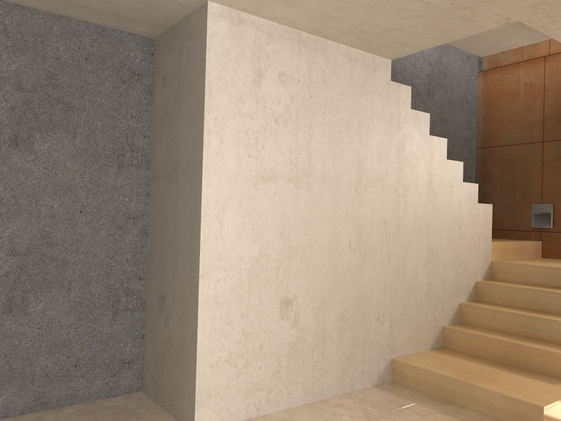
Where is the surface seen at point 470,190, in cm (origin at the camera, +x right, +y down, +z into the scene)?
(174, -18, 443)

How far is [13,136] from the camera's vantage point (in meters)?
2.93

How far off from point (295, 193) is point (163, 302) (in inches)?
44.0

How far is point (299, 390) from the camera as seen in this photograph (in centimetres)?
324

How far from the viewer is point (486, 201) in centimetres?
577

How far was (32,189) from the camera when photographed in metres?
3.00

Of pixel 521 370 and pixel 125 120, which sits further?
pixel 521 370

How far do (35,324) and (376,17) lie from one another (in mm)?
2831

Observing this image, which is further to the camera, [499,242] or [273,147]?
[499,242]

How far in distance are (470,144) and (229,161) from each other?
3940 mm

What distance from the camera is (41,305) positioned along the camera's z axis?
9.95 ft

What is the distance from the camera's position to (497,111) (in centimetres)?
570

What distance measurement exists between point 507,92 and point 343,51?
3061 mm

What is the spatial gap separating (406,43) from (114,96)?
205 centimetres

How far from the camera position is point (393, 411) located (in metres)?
3.19

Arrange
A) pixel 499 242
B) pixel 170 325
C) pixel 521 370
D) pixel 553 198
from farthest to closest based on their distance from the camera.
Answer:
pixel 553 198, pixel 499 242, pixel 521 370, pixel 170 325

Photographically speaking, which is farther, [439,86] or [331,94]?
[439,86]

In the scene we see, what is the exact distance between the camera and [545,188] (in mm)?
5231

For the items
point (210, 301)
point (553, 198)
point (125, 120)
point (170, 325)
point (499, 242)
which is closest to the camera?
point (210, 301)

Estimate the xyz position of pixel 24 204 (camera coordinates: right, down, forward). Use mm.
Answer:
(-1564, -35, 2973)

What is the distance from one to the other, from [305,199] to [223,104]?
0.84 metres

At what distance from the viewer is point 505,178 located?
559 cm

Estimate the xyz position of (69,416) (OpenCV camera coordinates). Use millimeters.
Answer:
(-1286, 1259, 2966)
